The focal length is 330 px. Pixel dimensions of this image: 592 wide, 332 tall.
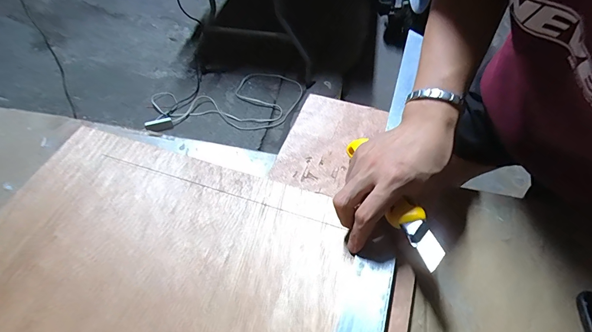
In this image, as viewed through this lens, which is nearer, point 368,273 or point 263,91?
point 368,273

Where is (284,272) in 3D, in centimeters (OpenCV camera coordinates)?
(-1.1, 10.1, 31.5)

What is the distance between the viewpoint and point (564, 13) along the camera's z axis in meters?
0.262

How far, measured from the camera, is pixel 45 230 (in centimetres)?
33.7

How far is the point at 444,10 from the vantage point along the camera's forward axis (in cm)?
34.5

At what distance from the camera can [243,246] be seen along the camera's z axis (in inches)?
13.06

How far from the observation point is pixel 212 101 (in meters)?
1.567

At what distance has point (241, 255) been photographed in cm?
32.6

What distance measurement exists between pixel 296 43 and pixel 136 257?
4.589ft

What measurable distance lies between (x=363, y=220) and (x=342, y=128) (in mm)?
172

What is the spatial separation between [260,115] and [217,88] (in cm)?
28.2

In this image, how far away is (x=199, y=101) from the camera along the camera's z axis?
156.9cm

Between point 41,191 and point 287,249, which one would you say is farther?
point 41,191

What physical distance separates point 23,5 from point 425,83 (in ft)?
8.490

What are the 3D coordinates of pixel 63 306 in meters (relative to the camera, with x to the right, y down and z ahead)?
(-0.207, 0.125, 0.296)

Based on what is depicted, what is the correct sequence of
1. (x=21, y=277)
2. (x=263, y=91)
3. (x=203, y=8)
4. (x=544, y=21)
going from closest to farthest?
1. (x=544, y=21)
2. (x=21, y=277)
3. (x=263, y=91)
4. (x=203, y=8)

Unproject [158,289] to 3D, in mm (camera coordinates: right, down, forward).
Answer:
(-126, 113, 304)

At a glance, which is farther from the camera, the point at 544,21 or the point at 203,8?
the point at 203,8

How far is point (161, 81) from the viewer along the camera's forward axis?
1.646 m

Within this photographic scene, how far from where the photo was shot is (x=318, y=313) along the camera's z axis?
29.5cm

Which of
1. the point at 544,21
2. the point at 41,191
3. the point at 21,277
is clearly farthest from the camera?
the point at 41,191

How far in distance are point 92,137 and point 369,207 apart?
1.138 feet

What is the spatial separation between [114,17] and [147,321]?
2300mm
